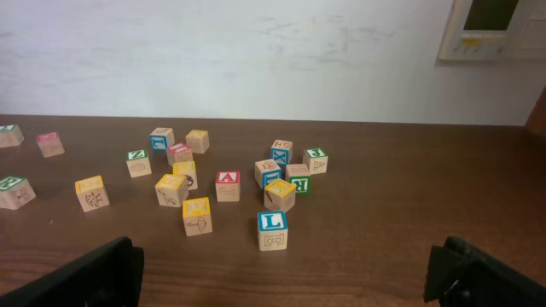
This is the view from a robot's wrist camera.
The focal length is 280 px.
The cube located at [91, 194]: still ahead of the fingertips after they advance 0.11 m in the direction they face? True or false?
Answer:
True.
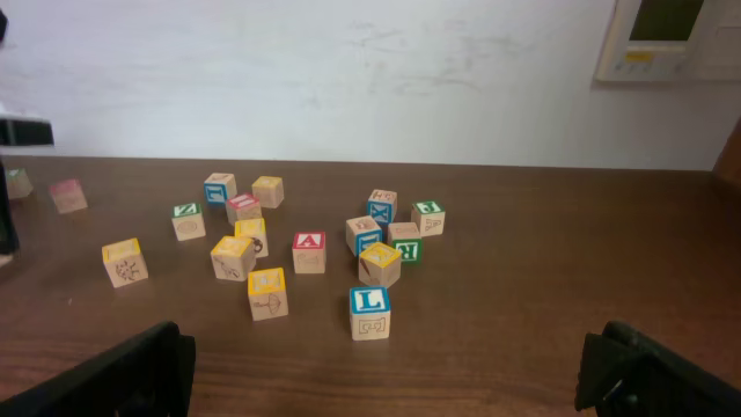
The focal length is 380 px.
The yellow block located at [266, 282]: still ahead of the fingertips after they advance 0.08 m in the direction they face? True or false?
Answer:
True.
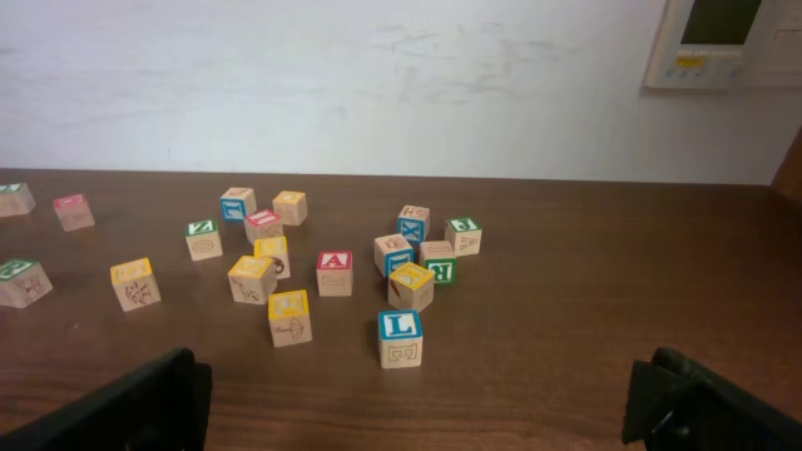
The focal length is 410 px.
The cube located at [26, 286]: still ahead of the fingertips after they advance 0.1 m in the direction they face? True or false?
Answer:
True.
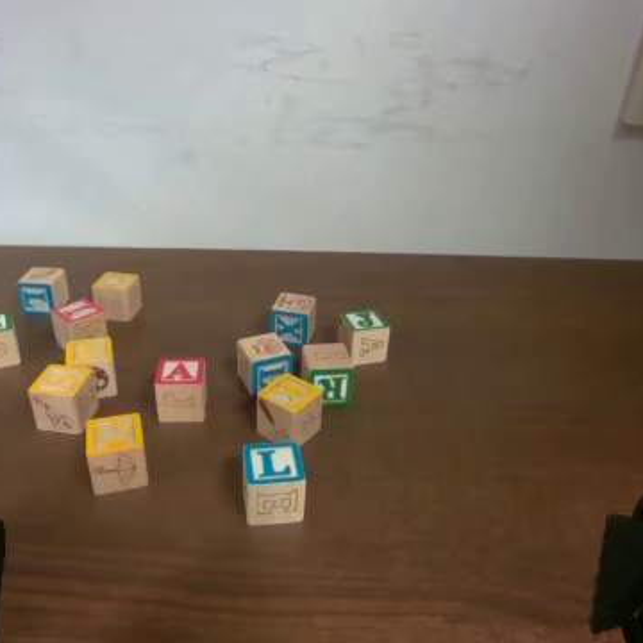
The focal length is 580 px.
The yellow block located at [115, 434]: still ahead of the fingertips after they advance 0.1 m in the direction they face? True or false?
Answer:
True.
